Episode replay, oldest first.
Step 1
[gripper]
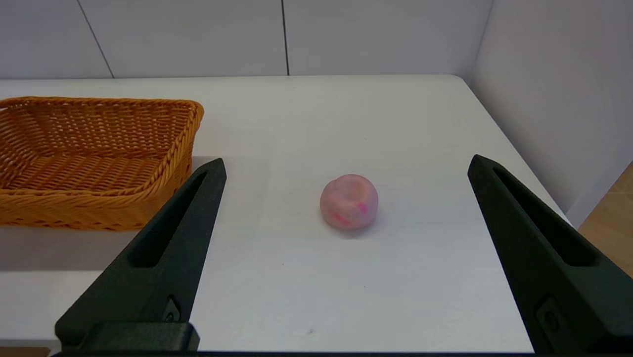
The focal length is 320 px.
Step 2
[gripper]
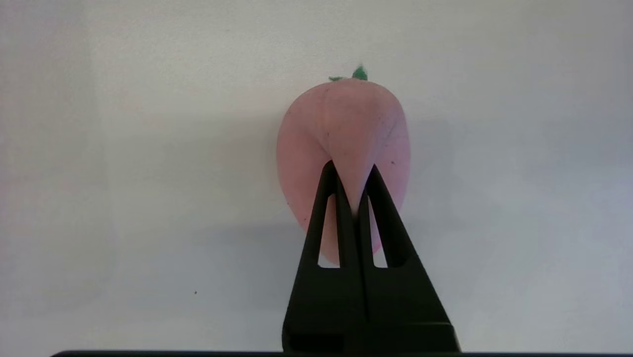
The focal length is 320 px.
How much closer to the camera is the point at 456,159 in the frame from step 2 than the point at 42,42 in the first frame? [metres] 0.47 meters
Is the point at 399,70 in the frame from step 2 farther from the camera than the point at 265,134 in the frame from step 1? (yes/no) no
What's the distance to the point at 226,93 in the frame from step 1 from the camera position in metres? roughly 0.66 meters
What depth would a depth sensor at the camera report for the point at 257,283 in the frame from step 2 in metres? roughly 0.23 meters
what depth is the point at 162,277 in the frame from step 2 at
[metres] roughly 0.22 meters
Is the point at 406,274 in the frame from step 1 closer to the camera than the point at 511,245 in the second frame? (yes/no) no
